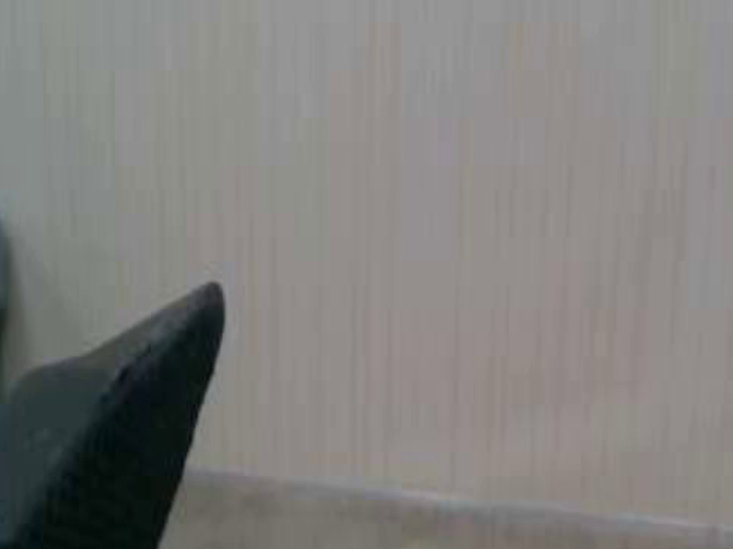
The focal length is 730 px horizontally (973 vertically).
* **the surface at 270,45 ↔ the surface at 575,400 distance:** 0.514 metres.
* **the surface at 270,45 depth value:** 0.940 metres.
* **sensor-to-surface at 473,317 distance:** 0.933 metres.
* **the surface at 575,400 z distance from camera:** 0.914 metres.
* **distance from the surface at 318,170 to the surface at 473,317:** 0.244 metres.
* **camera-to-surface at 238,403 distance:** 1.046 metres.
